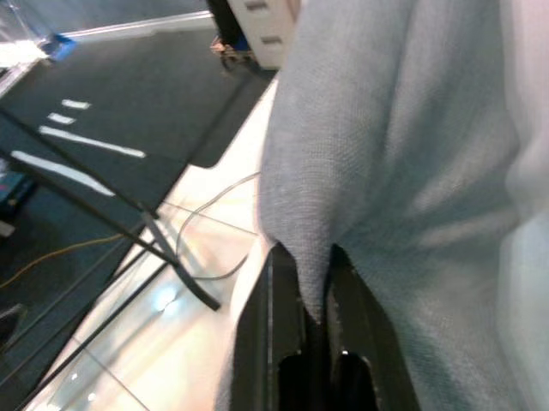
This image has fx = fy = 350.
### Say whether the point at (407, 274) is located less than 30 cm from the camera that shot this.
Yes.

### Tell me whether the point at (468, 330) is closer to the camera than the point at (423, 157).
Yes.

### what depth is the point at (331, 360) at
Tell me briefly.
6.7 cm, roughly.

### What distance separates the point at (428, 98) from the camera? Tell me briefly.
Around 14.2 cm.

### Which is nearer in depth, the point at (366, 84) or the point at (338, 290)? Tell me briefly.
Going with the point at (338, 290).

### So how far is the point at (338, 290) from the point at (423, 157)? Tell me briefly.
They're about 7.8 cm apart.

